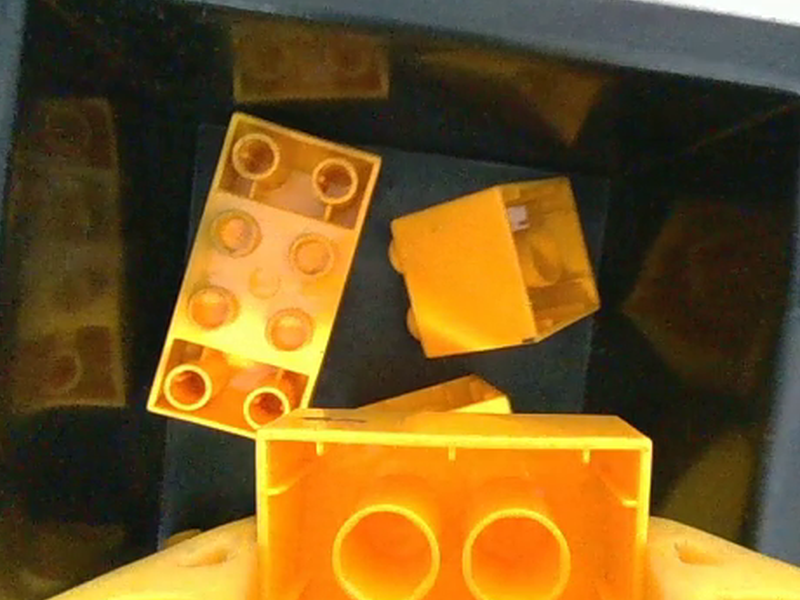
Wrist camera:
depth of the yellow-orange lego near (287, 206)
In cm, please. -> Approximately 14.3 cm
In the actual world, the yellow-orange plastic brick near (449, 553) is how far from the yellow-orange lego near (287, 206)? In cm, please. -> Approximately 8.4 cm
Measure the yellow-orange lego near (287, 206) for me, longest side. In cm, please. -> Approximately 6.2 cm
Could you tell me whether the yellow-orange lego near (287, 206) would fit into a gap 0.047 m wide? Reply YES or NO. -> YES
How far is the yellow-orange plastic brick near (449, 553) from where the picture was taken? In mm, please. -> Approximately 87 mm
